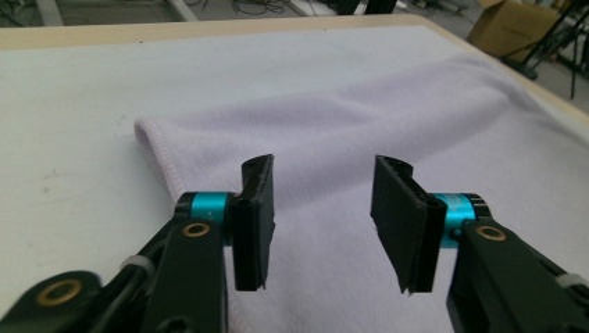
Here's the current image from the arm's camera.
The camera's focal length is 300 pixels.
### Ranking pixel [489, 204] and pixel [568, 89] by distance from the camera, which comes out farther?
pixel [568, 89]

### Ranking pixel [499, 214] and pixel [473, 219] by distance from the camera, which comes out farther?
pixel [499, 214]

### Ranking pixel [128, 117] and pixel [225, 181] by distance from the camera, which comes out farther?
pixel [128, 117]

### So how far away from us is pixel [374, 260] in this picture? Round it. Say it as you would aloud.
sixteen centimetres

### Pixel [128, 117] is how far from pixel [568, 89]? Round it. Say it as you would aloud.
two hundred ninety-five centimetres

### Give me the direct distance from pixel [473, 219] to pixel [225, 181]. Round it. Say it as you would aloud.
twelve centimetres

